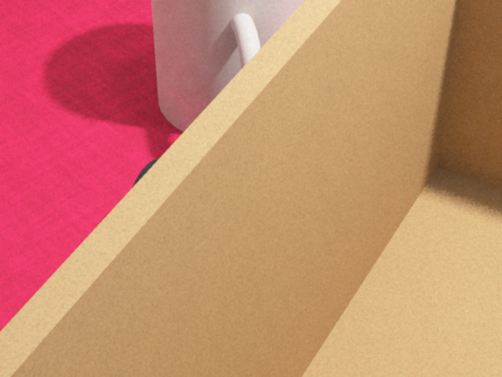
<question>Which lies at the greater depth: pixel [453, 169] or pixel [305, 288]?</question>
<answer>pixel [453, 169]</answer>
<question>Can you tell how far pixel [365, 340] is from the camera?</question>
<answer>18.8 inches</answer>
<question>Find the depth of pixel [353, 291].</question>
<answer>19.4 inches</answer>
<question>Pixel [453, 169] and pixel [365, 340]: distance?</question>
<answer>4.5 inches</answer>
<question>camera to pixel [170, 99] distance pls</question>
<answer>22.7 inches</answer>
<question>In this image, is pixel [499, 203] over 10 inches away from the camera?</question>
<answer>yes</answer>
